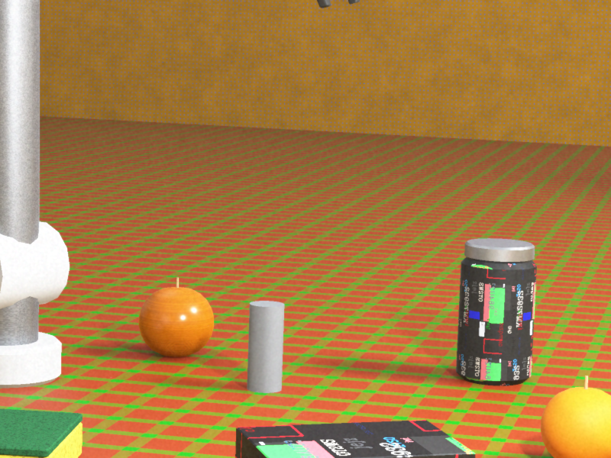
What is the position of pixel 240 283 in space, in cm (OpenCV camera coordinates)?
(-8.1, 6.8, 222.4)

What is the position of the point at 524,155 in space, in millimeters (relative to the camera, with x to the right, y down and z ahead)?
(505, -170, 4155)

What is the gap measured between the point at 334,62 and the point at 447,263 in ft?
7.333

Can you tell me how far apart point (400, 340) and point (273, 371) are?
0.300 m

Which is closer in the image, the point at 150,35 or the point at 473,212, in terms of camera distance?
the point at 473,212

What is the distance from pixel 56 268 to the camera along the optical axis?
1.642 metres

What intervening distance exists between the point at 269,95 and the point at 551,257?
2.219 m

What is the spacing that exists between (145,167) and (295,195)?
493 mm

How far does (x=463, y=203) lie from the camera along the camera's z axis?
315.8cm

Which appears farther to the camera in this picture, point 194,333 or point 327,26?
point 327,26

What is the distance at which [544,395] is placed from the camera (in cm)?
165.7

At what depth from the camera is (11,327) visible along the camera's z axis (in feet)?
5.329

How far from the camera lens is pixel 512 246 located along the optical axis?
168.5 cm

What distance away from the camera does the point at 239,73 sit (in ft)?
15.387

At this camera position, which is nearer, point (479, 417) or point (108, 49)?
point (479, 417)

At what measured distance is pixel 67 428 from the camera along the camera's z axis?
1343 mm

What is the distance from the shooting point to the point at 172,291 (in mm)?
1758
